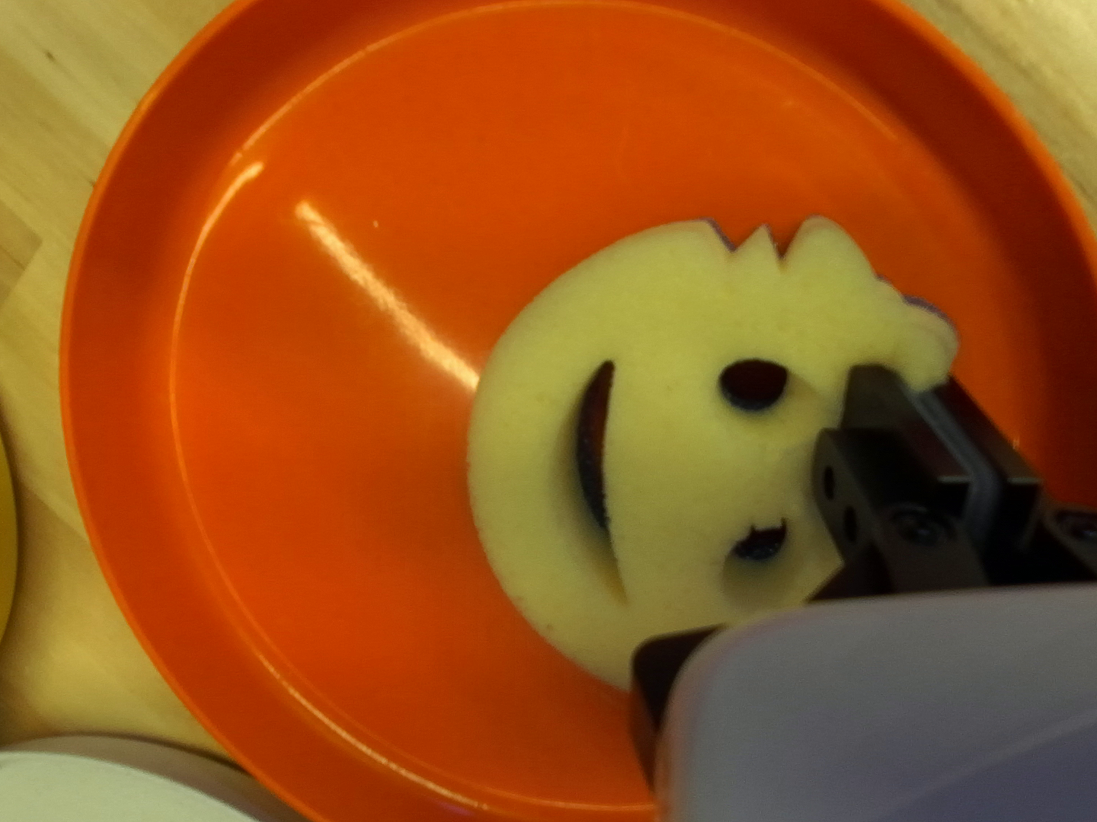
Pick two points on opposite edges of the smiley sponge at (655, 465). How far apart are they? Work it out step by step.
Actual size ≈ 10.6 cm
Opposite edges: (524, 615), (853, 241)
Size in the image = sqrt((853 - 524)^2 + (615 - 241)^2) = 498 px
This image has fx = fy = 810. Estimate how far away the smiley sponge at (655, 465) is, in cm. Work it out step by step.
Distance from the camera = focal length * actual size / size in the image = 810 * 10.6 / 498 = 17.2 cm
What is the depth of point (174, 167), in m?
0.195
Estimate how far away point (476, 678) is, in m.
0.233
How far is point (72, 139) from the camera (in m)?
0.214
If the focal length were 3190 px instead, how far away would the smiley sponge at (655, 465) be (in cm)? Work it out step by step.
Distance from the camera = focal length * actual size / size in the image = 3190 * 10.6 / 498 = 67.9 cm
